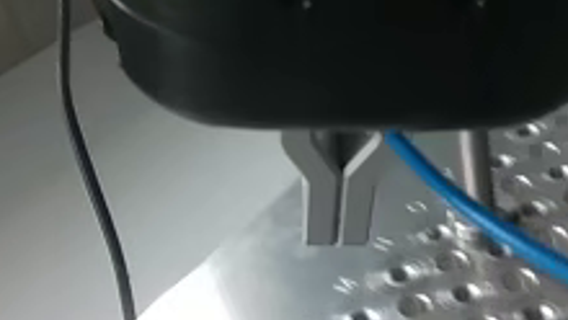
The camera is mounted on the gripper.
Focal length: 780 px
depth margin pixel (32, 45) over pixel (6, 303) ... 3.6 ft
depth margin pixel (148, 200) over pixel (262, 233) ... 4.4 ft
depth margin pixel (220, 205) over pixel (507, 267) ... 4.3 ft
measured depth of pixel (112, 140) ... 6.2 ft
